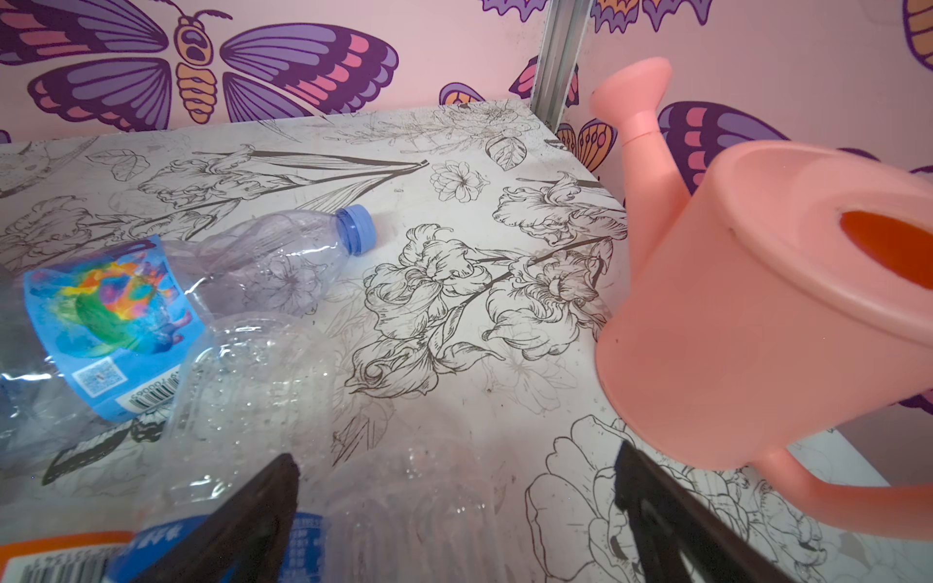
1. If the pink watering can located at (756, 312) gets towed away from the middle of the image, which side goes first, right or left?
right
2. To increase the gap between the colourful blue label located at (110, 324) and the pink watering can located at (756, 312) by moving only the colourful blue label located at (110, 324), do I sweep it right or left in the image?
left
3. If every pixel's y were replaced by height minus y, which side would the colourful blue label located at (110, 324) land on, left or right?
left
